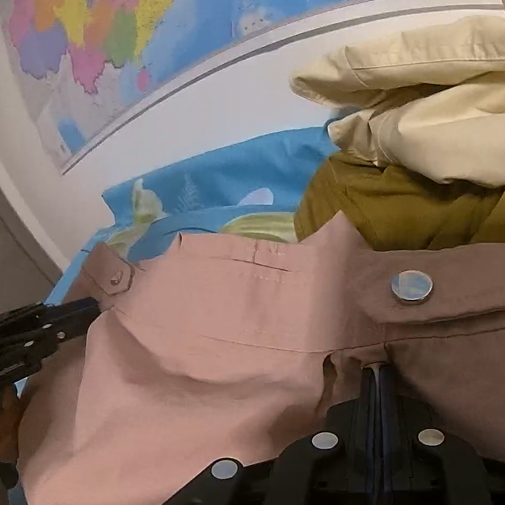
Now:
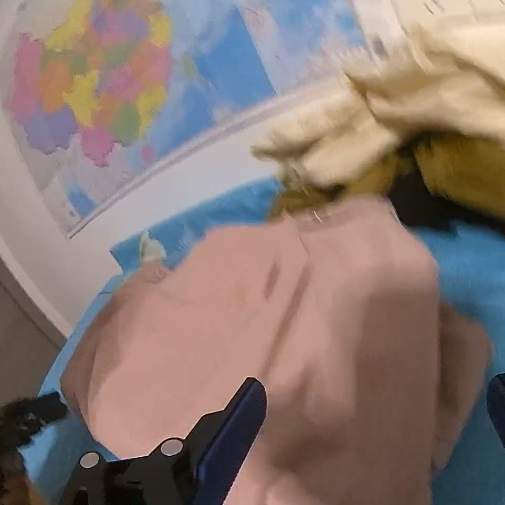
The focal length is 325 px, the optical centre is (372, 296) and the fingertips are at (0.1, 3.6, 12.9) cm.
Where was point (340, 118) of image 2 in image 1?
[501, 54]
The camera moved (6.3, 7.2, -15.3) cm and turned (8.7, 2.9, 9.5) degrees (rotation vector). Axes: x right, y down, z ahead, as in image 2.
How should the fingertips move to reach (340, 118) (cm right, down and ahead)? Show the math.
Same point in image 1: (501, 54)
Lens distortion: too large to triangulate
Depth ≈ 26.7 cm
Right of the camera ≈ -3.0 cm
Down from the camera ≈ -16.5 cm
From the fingertips = (right, down, depth) - fingertips = (-3.0, -16.5, 26.7) - (0.1, 3.6, 12.9) = (-3.1, -20.1, 13.8) cm
Between the fingers? no
